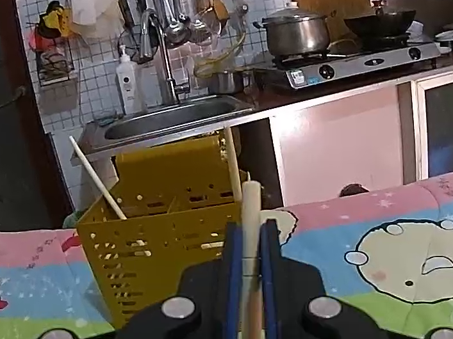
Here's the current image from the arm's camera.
1. Which image half, right or left, should the arm drop a lid in so it shares a side with the pot at [295, 32]?
[1] left [2] right
2
2. Should the operator aim the camera further left or right to frame the pot at [295, 32] in the middle?
[1] left [2] right
2
